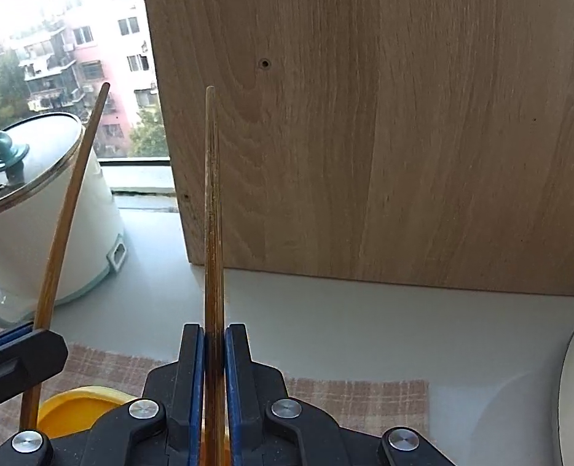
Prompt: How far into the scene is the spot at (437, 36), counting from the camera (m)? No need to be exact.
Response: 0.23 m

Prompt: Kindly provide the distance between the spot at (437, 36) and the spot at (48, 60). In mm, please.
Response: 441 mm

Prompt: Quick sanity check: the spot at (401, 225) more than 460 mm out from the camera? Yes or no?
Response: No

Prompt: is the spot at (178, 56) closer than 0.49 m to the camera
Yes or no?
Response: Yes

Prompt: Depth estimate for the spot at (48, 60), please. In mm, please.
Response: 375 mm

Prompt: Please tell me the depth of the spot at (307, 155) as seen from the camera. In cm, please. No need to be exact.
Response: 30 cm

